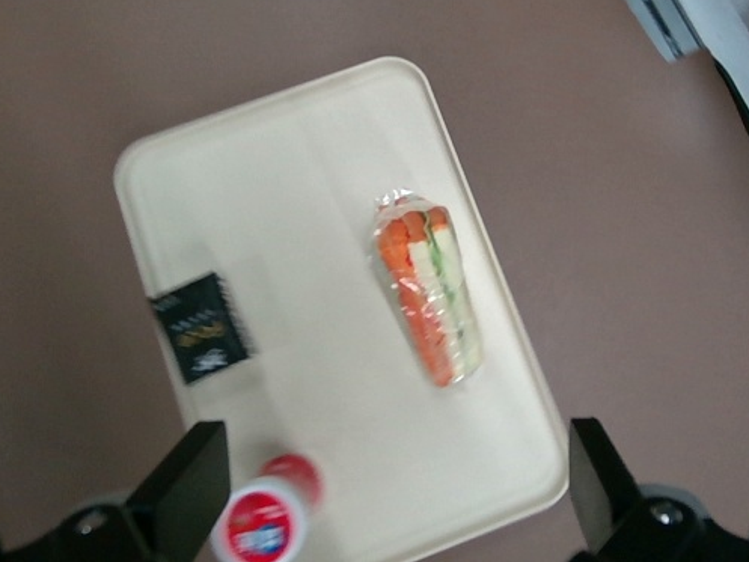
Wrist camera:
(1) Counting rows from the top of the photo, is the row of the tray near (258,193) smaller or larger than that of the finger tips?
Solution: smaller
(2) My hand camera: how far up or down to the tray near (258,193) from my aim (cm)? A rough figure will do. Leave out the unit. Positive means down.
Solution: -4
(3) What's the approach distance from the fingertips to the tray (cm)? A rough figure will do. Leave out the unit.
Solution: 33
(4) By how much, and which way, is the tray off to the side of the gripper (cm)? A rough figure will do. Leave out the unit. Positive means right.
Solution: -14
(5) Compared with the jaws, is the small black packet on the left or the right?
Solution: left
